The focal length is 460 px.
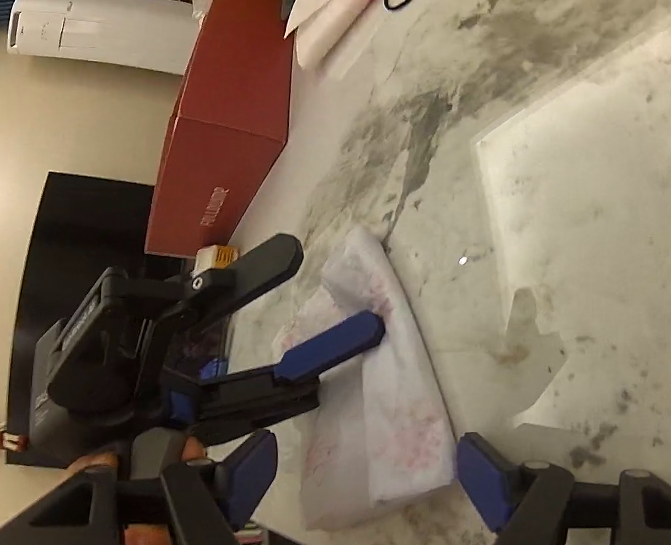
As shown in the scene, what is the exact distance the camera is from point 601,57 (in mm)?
148

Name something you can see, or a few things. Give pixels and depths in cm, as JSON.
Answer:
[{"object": "folded shopping bag", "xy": [394, 405], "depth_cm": 19.8}, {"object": "marble table", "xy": [639, 227], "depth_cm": 12.8}]

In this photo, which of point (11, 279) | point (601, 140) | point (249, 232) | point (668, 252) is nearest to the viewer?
point (668, 252)

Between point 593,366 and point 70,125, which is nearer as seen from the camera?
point 593,366

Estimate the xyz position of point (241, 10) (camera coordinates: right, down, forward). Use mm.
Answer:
(-119, -328, 499)

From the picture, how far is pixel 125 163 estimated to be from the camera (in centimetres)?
196.8

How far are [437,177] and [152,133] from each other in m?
2.174

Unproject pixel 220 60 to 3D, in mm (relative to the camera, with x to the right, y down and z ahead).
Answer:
(-125, -231, 450)

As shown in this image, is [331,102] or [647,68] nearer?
[647,68]

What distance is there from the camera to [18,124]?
178.0cm

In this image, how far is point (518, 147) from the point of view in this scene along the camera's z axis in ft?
0.605

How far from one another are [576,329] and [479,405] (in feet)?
0.173

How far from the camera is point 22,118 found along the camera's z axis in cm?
179.5

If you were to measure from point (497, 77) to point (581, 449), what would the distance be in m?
0.172

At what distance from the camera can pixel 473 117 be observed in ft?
0.706

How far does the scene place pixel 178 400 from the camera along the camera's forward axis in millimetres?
216

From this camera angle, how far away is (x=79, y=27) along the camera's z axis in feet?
5.617

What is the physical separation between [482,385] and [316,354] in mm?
93
